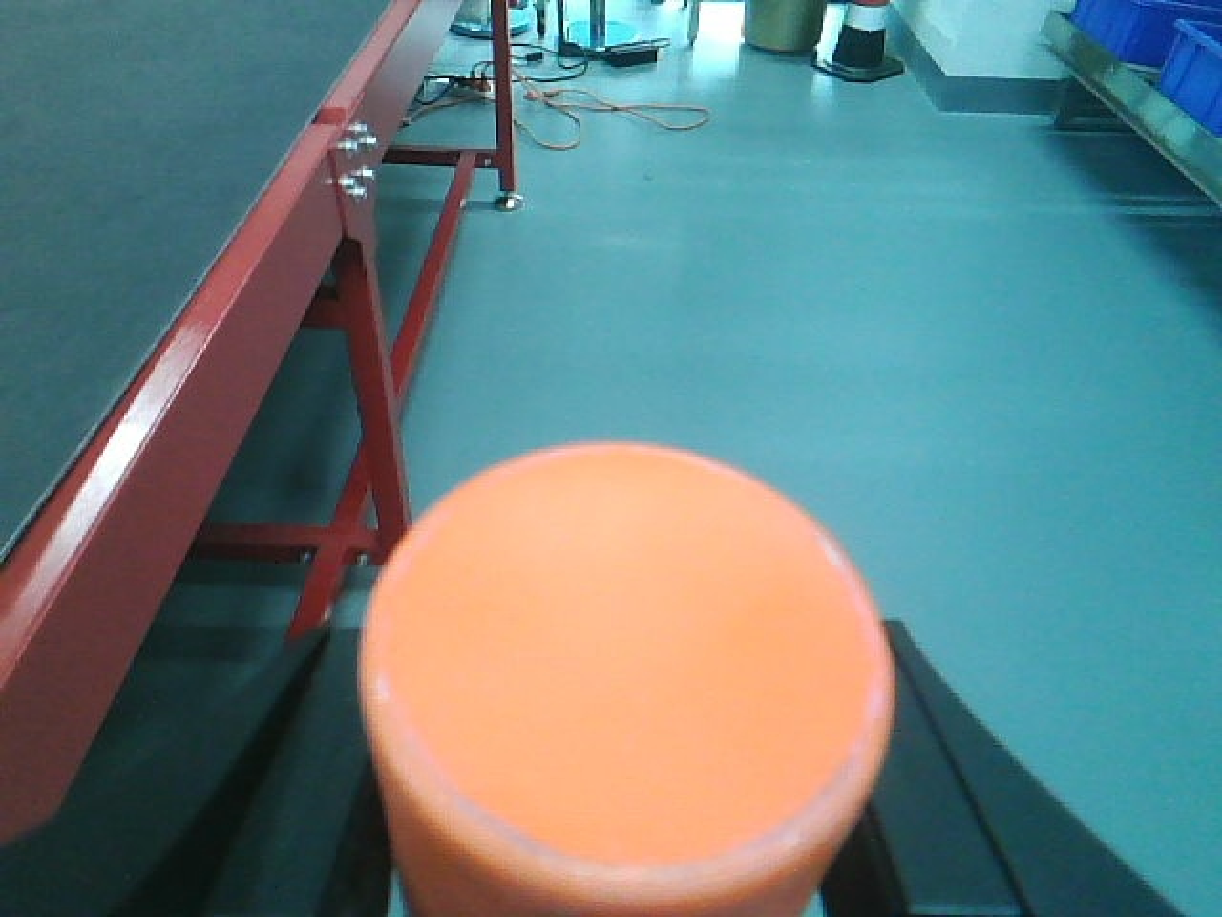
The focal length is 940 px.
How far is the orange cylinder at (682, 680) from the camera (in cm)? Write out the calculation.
Actual size ≈ 4.8 cm
Opposite edges: (359, 680), (894, 680)
Apparent size = 894 − 359 = 535 px
Distance from the camera = focal length × actual size ÷ apparent size = 940 × 4.8 ÷ 535 = 8.4 cm
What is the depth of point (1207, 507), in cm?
166.9
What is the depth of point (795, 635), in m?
0.088
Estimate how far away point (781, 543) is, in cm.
9.6
